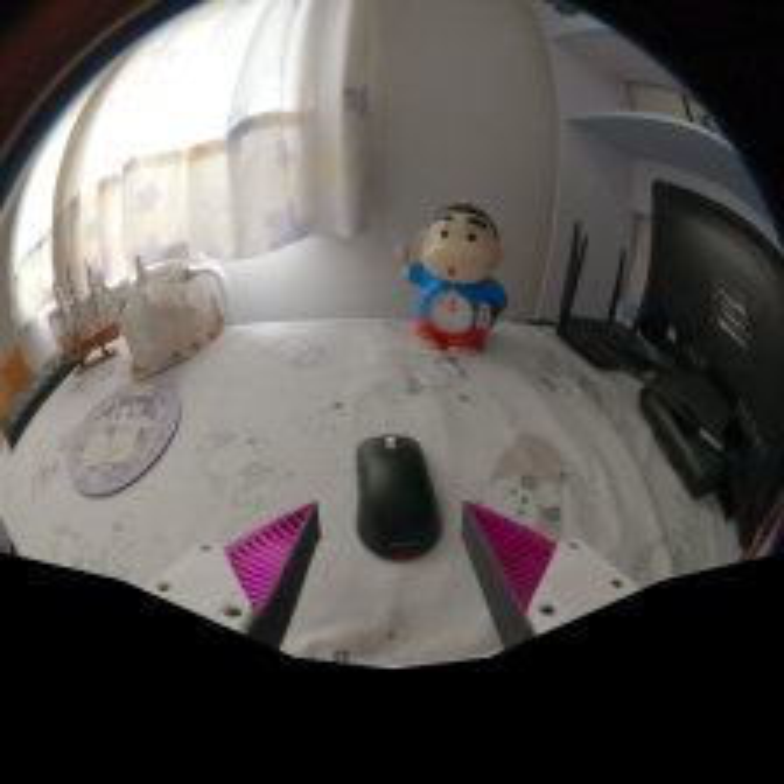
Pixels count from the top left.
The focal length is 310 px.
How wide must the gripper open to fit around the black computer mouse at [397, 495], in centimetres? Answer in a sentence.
The breadth of the black computer mouse at [397, 495] is about 6.3 cm.
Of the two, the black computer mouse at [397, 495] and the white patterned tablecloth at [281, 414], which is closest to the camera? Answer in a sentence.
Comparing the black computer mouse at [397, 495] with the white patterned tablecloth at [281, 414], the nearer to the camera is the black computer mouse.
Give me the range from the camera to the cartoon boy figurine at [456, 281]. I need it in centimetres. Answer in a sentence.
The distance from the camera to the cartoon boy figurine at [456, 281] is 38.9 cm.
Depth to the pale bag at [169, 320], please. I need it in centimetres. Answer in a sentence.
The distance between the lens and the pale bag at [169, 320] is 37.9 cm.
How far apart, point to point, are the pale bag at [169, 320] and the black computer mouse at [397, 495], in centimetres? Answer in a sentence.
The black computer mouse at [397, 495] lies at a distance from the pale bag at [169, 320] of about 43.1 cm.
